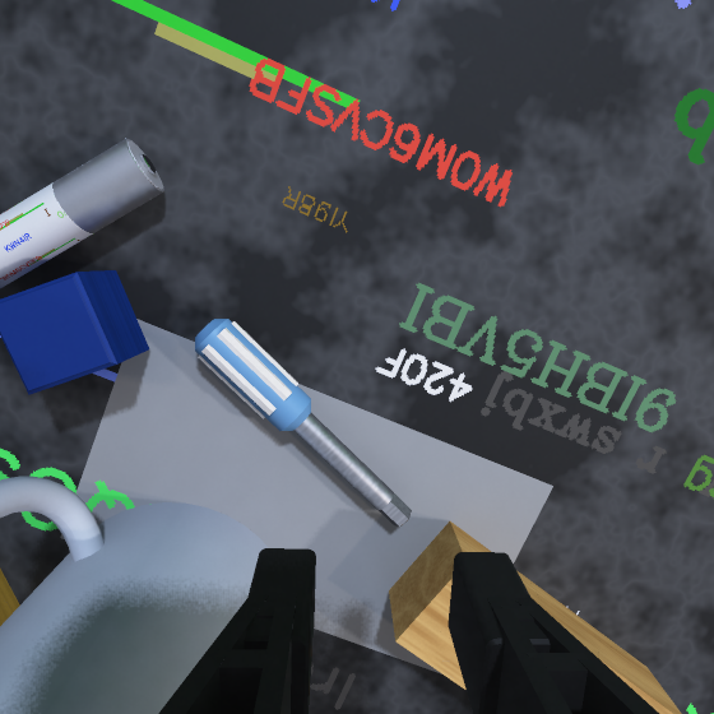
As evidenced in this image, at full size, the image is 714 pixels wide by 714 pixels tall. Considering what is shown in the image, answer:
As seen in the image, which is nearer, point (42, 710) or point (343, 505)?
point (42, 710)

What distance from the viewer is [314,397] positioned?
0.190m

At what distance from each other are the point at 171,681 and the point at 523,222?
0.554 feet

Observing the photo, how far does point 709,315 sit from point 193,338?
0.606 ft

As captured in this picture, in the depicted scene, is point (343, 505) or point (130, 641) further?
point (343, 505)

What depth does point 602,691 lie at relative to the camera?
2.49 inches

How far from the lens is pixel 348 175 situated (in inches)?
6.93

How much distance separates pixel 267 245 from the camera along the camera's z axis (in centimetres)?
18.0

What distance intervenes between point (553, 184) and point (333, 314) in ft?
0.287

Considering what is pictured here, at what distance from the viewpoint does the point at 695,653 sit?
0.213 meters

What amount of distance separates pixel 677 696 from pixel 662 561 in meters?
0.063

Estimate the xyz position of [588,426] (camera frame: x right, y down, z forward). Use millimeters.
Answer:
(86, 26, 194)

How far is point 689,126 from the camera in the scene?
0.176m

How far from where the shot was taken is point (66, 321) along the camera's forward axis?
154 millimetres

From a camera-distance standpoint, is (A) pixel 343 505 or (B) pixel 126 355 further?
(A) pixel 343 505

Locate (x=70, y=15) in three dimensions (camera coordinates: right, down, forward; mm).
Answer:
(-91, -108, 165)

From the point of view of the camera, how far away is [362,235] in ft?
0.590
